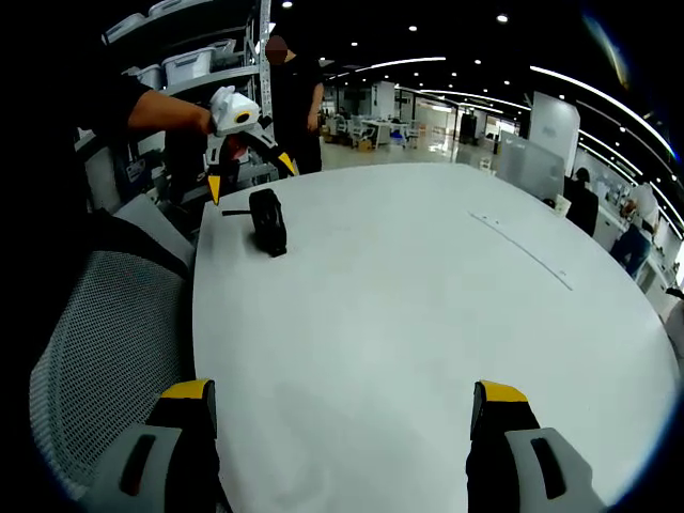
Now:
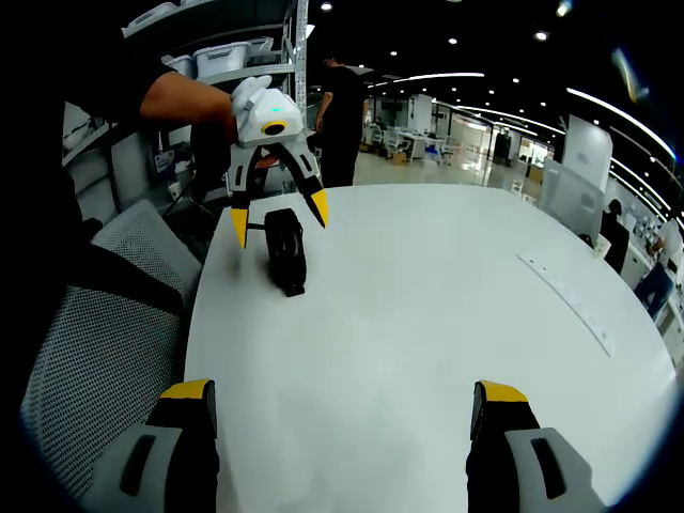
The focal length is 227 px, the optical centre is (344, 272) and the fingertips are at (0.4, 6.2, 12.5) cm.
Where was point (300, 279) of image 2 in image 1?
[282, 243]
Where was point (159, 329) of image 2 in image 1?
[163, 303]
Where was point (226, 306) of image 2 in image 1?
[219, 282]
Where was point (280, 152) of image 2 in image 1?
[248, 138]
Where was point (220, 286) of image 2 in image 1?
[212, 260]
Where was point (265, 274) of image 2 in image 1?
[251, 243]
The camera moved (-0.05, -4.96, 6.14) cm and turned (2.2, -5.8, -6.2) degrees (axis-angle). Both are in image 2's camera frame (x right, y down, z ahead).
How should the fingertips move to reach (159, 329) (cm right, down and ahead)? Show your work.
In image 1: (163, 303)
Lens distortion: too large to triangulate
Depth by eye ~ 20.2 cm
Right of the camera ~ -22.5 cm
Down from the camera ~ 7.0 cm
From the fingertips = (right, down, depth) - fingertips = (-22.5, 7.0, 20.2) - (0.4, 6.2, 12.5) = (-22.9, 0.8, 7.7) cm
Would closing now pinch that exact spot? no
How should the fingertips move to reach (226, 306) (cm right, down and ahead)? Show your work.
In image 1: (219, 282)
Lens distortion: too large to triangulate
Depth by eye ~ 26.2 cm
Right of the camera ~ -15.2 cm
Down from the camera ~ 4.4 cm
From the fingertips = (right, down, depth) - fingertips = (-15.2, 4.4, 26.2) - (0.4, 6.2, 12.5) = (-15.6, -1.8, 13.7) cm
Would closing now pinch that exact spot? no
